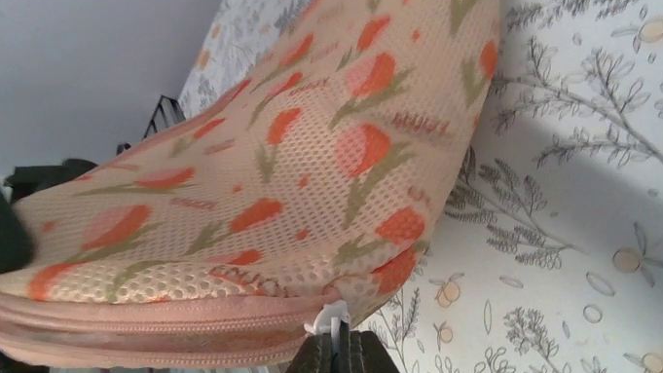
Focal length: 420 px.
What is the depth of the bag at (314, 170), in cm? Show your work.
Real size ≈ 22.0 cm
Endpoints: (47, 365), (498, 37)
Apparent size = sqrt((498 - 47)^2 + (365 - 37)^2) = 558 px
Distance = focal length * real size / apparent size = 420 * 22.0 / 558 = 16.6 cm
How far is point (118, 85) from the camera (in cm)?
61.3
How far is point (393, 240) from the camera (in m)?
0.13
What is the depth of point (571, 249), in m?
0.16
